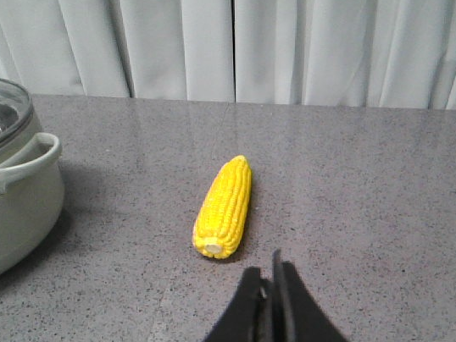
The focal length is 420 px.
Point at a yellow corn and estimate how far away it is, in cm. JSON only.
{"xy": [219, 224], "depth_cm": 41.8}
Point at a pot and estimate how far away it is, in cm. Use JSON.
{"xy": [29, 184], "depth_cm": 39.5}
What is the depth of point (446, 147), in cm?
64.7
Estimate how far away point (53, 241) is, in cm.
45.9
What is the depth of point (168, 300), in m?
0.395
